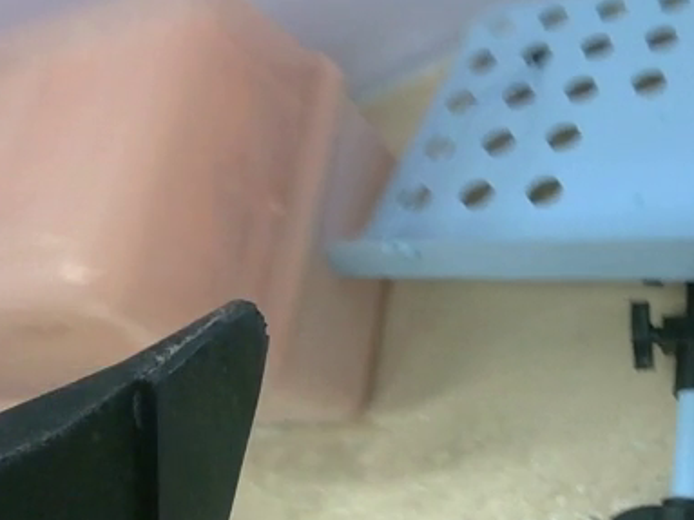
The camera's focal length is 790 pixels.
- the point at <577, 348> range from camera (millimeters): 429
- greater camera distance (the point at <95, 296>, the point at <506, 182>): point at <506, 182>
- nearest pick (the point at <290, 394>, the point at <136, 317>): point at <136, 317>
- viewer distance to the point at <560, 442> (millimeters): 413
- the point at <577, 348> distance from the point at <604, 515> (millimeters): 92
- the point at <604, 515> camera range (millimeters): 383
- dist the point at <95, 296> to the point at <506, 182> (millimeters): 217
